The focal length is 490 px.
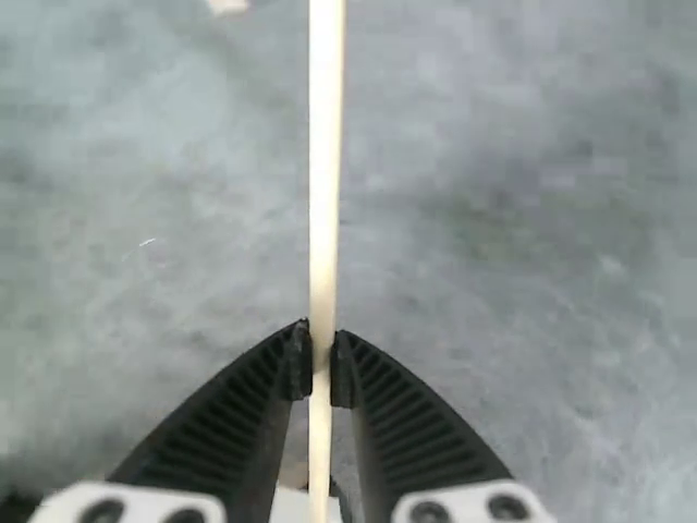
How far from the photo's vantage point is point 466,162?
186 millimetres

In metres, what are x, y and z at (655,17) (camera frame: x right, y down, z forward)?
(0.106, -0.087, 0.175)

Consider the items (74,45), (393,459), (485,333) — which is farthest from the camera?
(485,333)

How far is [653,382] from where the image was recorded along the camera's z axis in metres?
0.212

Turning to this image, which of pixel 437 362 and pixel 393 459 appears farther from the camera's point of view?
pixel 437 362

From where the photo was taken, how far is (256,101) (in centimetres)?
17.8

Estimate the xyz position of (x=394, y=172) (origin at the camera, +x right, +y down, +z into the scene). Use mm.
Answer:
(14, -34, 186)

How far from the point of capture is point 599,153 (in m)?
0.186

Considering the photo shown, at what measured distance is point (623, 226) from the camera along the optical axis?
19.4 centimetres

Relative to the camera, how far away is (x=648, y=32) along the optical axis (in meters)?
0.176

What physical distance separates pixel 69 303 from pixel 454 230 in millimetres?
156

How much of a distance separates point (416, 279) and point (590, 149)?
0.268ft

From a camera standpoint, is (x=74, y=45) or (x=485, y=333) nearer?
(x=74, y=45)

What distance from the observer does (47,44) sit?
6.73 inches

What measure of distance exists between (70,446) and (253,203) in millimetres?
135

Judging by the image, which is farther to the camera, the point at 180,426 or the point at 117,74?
the point at 117,74

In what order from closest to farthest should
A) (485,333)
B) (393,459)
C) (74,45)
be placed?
(393,459)
(74,45)
(485,333)

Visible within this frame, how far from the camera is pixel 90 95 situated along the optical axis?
17.6cm

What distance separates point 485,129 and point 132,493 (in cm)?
16.0

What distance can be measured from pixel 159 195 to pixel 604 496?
23.3cm

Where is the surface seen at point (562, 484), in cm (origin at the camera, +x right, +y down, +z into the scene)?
(9.2, 10.0, 22.3)

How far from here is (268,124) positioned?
18.0cm
